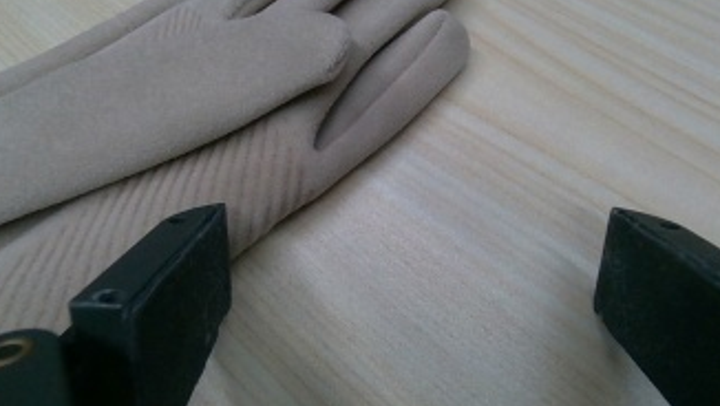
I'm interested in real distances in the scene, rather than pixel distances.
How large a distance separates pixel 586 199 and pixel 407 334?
5.5 centimetres

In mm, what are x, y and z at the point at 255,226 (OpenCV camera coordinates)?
(-23, 5, 106)

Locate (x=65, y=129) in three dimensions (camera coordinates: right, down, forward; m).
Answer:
(-0.063, -0.016, 0.102)

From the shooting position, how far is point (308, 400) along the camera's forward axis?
0.314 feet

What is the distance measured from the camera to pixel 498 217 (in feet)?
0.37

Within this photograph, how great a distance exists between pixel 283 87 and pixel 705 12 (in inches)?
5.30

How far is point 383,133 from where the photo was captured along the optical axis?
0.12 m

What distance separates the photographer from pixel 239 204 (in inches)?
3.75

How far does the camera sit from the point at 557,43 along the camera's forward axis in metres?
0.14

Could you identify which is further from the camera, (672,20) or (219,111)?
(672,20)

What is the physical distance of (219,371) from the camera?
9.9 centimetres

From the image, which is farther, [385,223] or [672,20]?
[672,20]

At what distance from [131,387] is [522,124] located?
107mm

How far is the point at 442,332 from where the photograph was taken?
0.331 feet

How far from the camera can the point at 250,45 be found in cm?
10.9

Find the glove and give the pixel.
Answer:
(142,120)

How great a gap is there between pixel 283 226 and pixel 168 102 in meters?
0.04

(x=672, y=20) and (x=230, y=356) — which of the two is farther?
(x=672, y=20)
